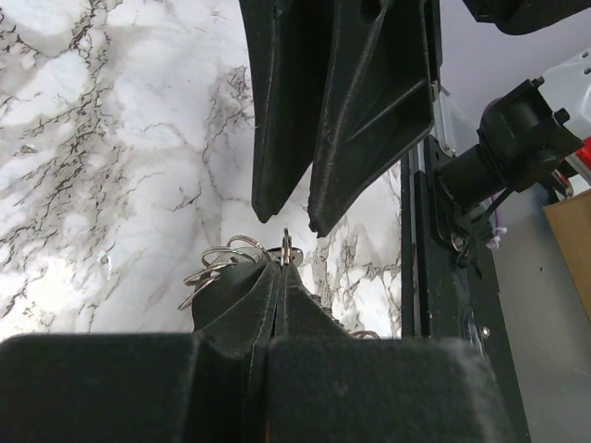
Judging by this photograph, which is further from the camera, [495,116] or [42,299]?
[495,116]

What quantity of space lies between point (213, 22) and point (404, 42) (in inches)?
10.25

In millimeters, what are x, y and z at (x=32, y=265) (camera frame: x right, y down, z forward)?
(-120, 18, 162)

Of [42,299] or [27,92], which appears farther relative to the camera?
[27,92]

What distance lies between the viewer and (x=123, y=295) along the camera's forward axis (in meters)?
0.178

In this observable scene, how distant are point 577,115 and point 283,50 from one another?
0.320 m

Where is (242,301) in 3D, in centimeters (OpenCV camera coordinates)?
(-1.5, 2.1, 10.0)

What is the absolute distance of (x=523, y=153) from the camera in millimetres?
361

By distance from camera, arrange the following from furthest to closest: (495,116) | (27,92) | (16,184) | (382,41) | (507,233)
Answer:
(507,233), (495,116), (27,92), (16,184), (382,41)

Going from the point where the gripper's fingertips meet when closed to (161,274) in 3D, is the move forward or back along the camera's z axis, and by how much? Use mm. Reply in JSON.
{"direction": "forward", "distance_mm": 46}

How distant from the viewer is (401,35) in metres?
0.143

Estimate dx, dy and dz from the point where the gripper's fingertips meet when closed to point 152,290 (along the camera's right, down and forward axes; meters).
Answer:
(-0.070, 0.015, 0.039)

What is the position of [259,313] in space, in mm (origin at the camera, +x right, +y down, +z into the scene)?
(-10, 22, 91)

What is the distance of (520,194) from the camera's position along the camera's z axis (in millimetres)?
645

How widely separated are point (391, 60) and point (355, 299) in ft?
0.581

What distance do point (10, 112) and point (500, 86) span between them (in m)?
0.708

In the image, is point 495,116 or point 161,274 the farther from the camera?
point 495,116

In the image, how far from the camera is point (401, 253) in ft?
1.140

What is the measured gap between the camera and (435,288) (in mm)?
352

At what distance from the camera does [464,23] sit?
58.3 centimetres

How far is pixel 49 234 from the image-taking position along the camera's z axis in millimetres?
172

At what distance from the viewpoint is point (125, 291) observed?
0.180 metres

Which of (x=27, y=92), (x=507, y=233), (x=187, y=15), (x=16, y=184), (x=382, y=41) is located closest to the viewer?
(x=382, y=41)

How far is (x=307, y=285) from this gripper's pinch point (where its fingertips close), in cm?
10.8

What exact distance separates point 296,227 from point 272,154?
5.06 inches

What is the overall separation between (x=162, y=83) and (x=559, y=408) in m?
0.489

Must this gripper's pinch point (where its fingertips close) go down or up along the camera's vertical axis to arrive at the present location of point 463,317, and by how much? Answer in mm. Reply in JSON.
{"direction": "down", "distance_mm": 72}
